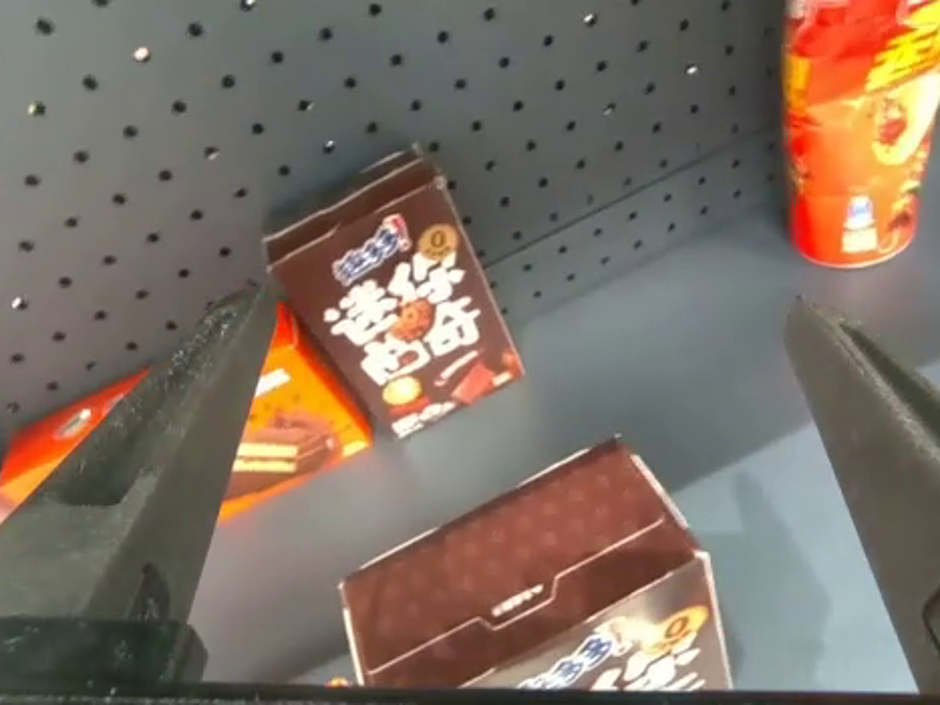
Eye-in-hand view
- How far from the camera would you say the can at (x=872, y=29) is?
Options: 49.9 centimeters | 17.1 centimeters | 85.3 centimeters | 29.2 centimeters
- 29.2 centimeters
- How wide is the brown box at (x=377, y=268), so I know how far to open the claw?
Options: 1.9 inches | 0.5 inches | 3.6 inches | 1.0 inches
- 3.6 inches
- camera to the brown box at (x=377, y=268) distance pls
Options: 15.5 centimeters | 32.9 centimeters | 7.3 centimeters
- 32.9 centimeters
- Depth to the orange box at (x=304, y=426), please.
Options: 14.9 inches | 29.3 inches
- 14.9 inches
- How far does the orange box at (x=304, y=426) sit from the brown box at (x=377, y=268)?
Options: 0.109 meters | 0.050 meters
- 0.109 meters
